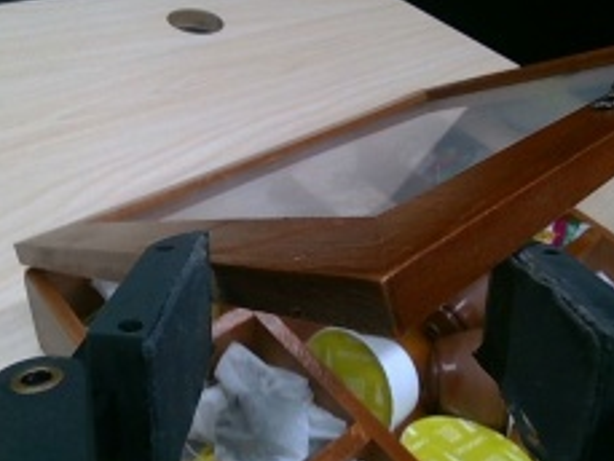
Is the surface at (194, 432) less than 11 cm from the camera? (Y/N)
N

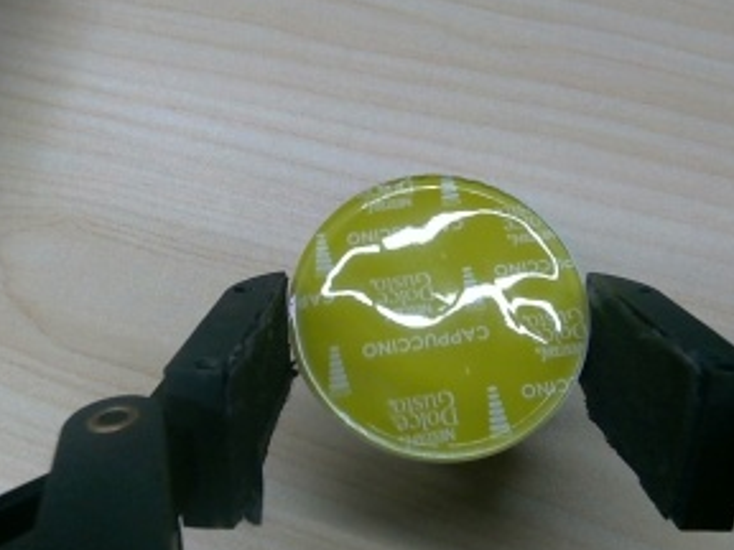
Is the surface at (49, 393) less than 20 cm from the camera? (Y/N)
Y

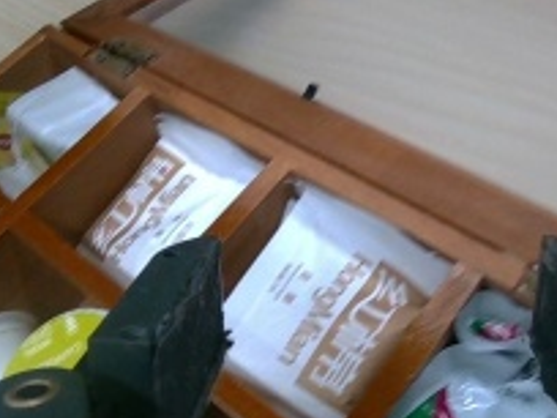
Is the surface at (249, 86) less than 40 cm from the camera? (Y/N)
Y

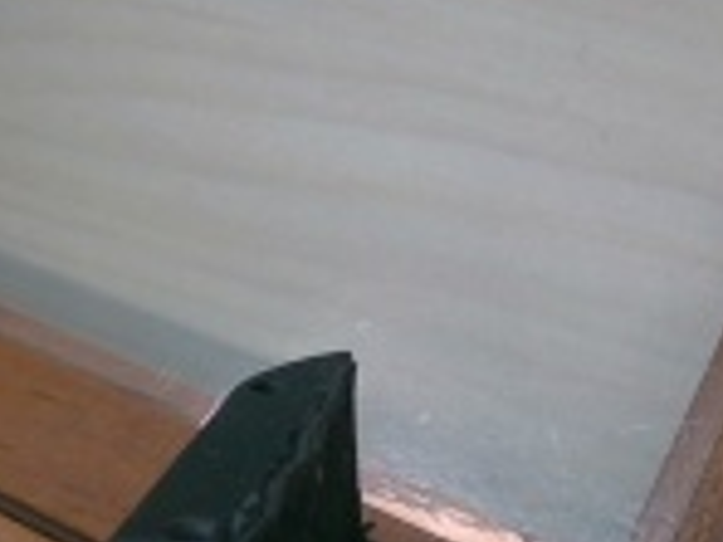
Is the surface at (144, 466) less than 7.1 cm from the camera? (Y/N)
N

